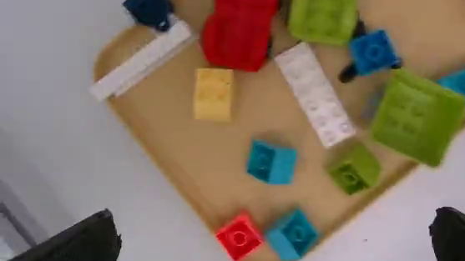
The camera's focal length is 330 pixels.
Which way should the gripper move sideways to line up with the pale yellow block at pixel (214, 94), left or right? left
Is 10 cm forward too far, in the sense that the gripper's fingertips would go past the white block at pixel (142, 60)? Nope
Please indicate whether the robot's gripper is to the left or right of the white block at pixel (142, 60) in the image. right
